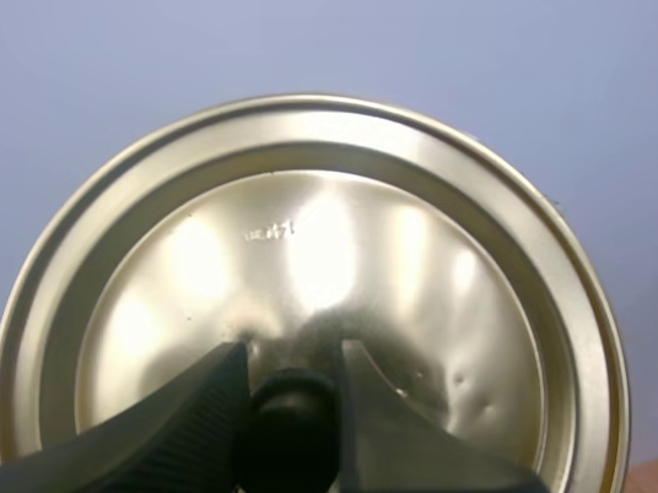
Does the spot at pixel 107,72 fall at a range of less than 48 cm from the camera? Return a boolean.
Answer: true
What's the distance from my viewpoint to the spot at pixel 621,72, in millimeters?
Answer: ~275 mm
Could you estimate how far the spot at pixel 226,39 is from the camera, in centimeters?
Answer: ~24.6 cm
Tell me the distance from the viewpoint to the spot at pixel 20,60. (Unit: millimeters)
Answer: ~251 mm
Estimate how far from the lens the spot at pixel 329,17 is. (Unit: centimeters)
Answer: ~24.4 cm
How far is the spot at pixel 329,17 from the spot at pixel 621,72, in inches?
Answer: ~6.9 in
